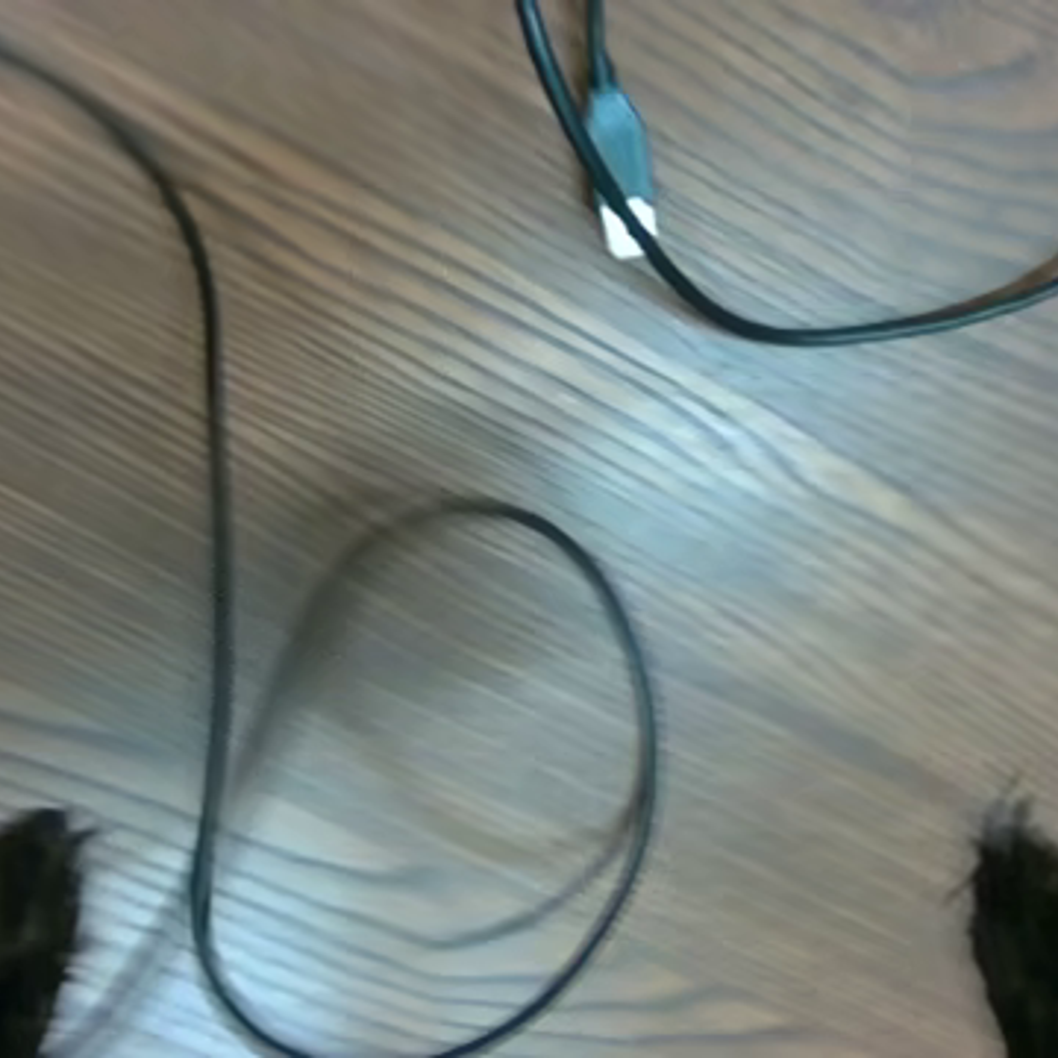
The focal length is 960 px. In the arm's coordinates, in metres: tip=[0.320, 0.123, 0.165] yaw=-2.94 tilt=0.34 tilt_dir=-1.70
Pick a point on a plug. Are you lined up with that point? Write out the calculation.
Plug: pixel (615, 130)
Where the gripper would land: (461, 567)
Offset right in the picture ≈ 0.039 m
Offset up in the picture ≈ 0.118 m
Picture right, in the arm's axes = (cos(yaw), sin(yaw)) = (cos(-2.94), sin(-2.94)) = (-0.980, -0.200)
Picture up, in the arm's axes = (-sin(yaw), cos(yaw)) = (0.200, -0.980)
Move = offset right × picture right + offset up × picture up = 0.039 × (-0.980, -0.200) + 0.118 × (0.200, -0.980) = (-0.015, -0.123) m
New position = tip + move = (0.320, 0.123) + (-0.015, -0.123) = (0.305, 0.000) m
Distance to move = √((-0.015)² + (-0.123)²) = 0.124 m
Lined up (within 0.02 m)? 0.124 ≥ 0.02, so no
